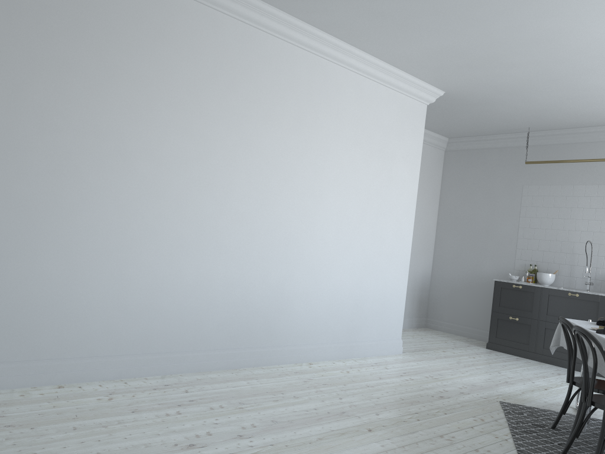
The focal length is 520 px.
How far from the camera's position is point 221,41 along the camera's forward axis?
15.1ft

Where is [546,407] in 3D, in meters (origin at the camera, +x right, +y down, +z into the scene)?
(2.23, 1.65, 4.79)

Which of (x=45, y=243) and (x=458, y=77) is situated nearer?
(x=45, y=243)

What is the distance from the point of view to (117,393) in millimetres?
3778

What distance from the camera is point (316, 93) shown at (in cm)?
539

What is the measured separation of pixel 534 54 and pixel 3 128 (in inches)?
186

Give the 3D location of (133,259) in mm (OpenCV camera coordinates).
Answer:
(-1348, 262, 4187)

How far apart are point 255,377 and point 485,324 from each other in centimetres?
507

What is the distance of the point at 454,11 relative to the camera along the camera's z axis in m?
4.47

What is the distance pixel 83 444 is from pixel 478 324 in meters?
6.98

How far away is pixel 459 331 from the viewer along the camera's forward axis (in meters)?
8.74

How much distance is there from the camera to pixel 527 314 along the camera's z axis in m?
7.35

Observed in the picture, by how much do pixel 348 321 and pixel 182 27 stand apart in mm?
3488

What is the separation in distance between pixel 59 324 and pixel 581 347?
3.66 metres

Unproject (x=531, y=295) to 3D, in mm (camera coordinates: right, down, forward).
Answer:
(3205, 964, 7335)

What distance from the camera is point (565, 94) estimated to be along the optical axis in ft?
20.5

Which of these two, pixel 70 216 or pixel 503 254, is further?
pixel 503 254

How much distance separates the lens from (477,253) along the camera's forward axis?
8674 millimetres

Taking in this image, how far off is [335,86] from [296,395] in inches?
125

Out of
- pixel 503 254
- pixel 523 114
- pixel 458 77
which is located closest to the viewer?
pixel 458 77

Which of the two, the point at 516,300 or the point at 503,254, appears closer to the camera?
the point at 516,300

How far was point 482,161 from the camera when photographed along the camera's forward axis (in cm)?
878

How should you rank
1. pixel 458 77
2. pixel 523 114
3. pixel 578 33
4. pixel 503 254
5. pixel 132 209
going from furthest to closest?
1. pixel 503 254
2. pixel 523 114
3. pixel 458 77
4. pixel 578 33
5. pixel 132 209
